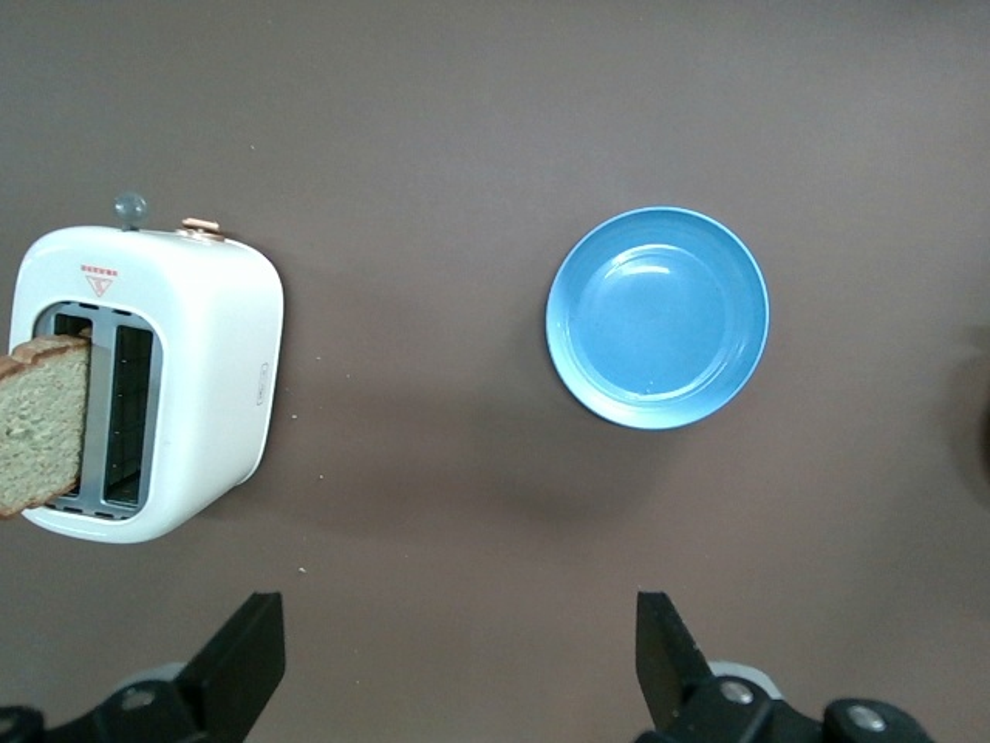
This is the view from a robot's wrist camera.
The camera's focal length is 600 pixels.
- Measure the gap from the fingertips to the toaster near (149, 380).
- 339 mm.
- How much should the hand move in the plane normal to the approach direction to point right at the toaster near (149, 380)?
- Left 230 mm / up 40 mm.
